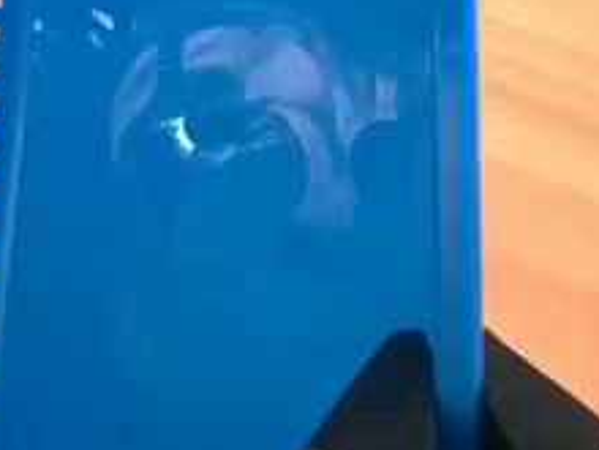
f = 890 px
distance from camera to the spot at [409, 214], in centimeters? That's 15.6 cm.
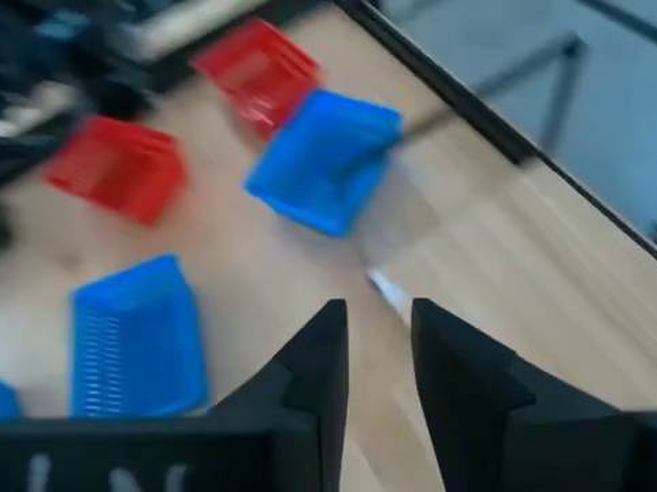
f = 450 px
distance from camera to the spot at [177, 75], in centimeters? That's 68.3 cm.
